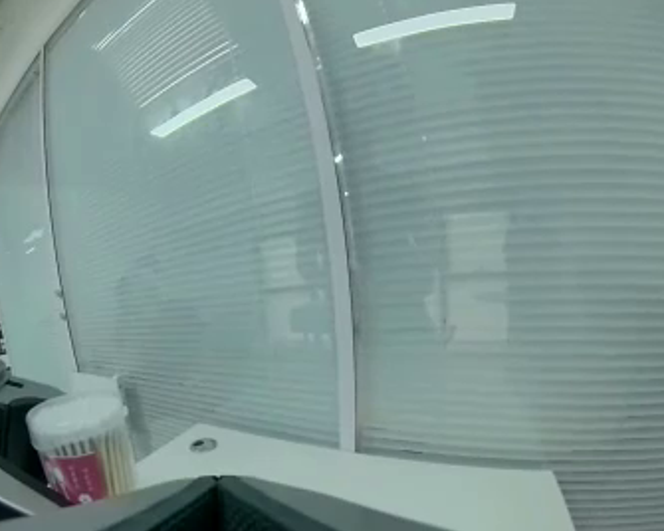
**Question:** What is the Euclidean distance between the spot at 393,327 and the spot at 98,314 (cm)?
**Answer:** Estimated: 87.3 centimetres.

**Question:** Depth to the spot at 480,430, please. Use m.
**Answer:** About 0.507 metres from the camera.

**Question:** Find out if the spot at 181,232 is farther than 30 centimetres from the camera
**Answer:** yes

